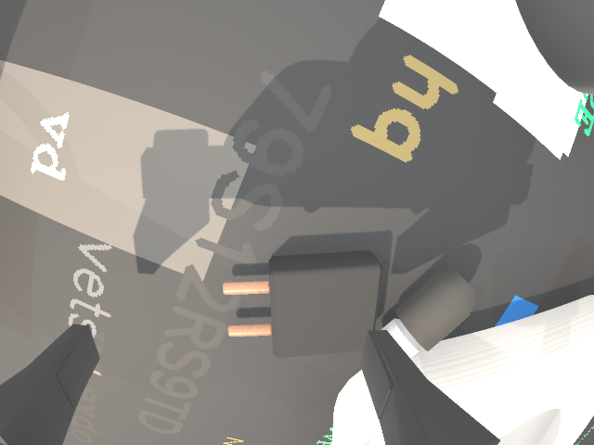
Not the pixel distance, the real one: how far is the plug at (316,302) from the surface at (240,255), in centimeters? 3.2 centimetres
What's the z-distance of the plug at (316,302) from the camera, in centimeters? 11.4 centimetres
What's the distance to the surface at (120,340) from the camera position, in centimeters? 12.9 centimetres
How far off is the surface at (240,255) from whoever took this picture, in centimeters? 12.1 centimetres
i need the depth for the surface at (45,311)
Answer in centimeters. 12.1 centimetres
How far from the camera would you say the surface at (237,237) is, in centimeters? 11.9 centimetres
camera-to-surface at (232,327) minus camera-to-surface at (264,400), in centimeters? -2.6 centimetres
